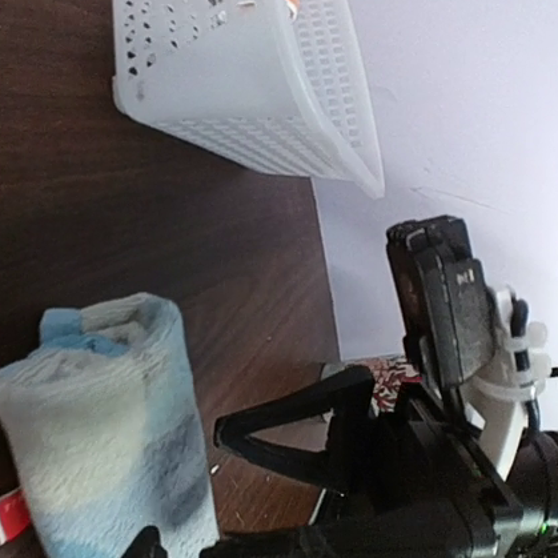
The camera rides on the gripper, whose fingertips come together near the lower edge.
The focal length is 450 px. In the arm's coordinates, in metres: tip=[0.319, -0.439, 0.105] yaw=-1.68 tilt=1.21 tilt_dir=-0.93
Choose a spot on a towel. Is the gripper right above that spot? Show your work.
Towel: pixel (97, 412)
Where the gripper would land: (58, 515)
Offset right in the image ~ 0.002 m
Offset up in the image ~ 0.032 m
Image right, in the arm's axes = (cos(yaw), sin(yaw)) = (cos(-1.68), sin(-1.68)) = (-0.109, -0.994)
Image up, in the arm's axes = (-sin(yaw), cos(yaw)) = (0.994, -0.109)
Move = offset right * image right + offset up * image up = 0.002 * (-0.109, -0.994) + 0.032 * (0.994, -0.109) = (0.032, -0.005) m
Target = tip + move = (0.319, -0.439) + (0.032, -0.005) = (0.351, -0.444) m
Distance to move = sqrt(0.032**2 + (-0.005)**2) = 0.032 m
Lined up (within 0.02 m)? 0.032 >= 0.02, so no
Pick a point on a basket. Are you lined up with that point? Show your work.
Basket: pixel (263, 88)
Where the gripper would land: (58, 515)
Offset right in the image ~ 0.033 m
Offset up in the image ~ 0.159 m
Image right, in the arm's axes = (cos(yaw), sin(yaw)) = (cos(-1.68), sin(-1.68)) = (-0.109, -0.994)
Image up, in the arm's axes = (-sin(yaw), cos(yaw)) = (0.994, -0.109)
Move = offset right * image right + offset up * image up = 0.033 * (-0.109, -0.994) + 0.159 * (0.994, -0.109) = (0.154, -0.050) m
Target = tip + move = (0.319, -0.439) + (0.154, -0.050) = (0.473, -0.489) m
Distance to move = sqrt(0.154**2 + (-0.050)**2) = 0.162 m
Lined up (within 0.02 m)? 0.162 >= 0.02, so no
